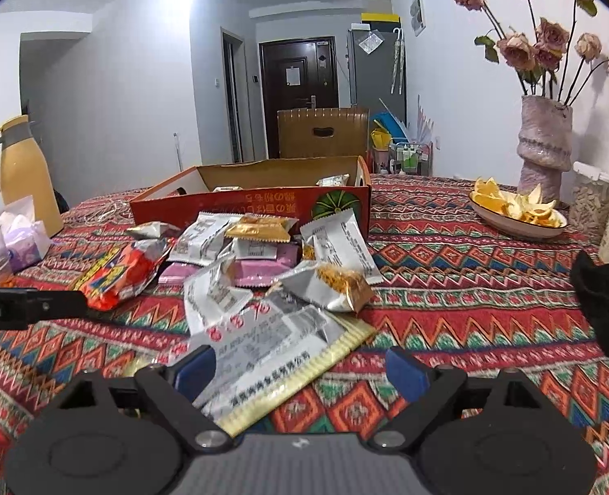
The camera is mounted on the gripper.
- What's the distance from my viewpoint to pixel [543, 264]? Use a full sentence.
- Pixel [543, 264] is at a depth of 28.8 centimeters.
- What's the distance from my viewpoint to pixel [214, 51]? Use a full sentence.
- Pixel [214, 51] is at a depth of 275.0 centimeters.
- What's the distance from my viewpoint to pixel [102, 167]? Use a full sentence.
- Pixel [102, 167] is at a depth of 287.0 centimeters.
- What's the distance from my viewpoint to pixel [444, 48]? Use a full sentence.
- Pixel [444, 48] is at a depth of 132.7 centimeters.
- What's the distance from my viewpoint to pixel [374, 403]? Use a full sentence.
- Pixel [374, 403] is at a depth of 16.2 centimeters.
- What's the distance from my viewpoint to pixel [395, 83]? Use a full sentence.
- Pixel [395, 83] is at a depth of 259.2 centimeters.
